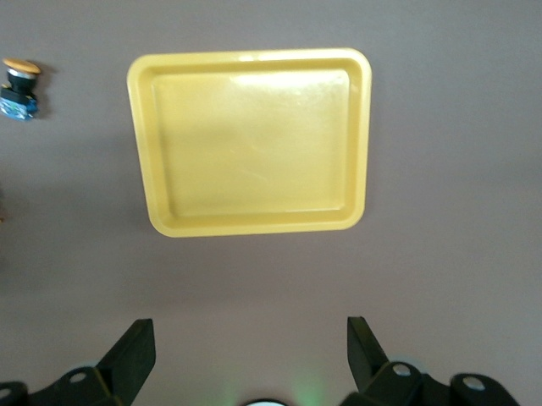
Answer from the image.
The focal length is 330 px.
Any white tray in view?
Nope.
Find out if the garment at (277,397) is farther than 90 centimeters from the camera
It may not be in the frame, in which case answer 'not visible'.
not visible
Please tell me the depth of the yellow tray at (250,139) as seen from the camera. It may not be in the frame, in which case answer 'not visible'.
Looks like 49.6 centimeters.
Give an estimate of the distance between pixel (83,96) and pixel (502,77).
My estimate is 61.2 centimeters.
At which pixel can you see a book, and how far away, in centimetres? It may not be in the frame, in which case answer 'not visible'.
not visible
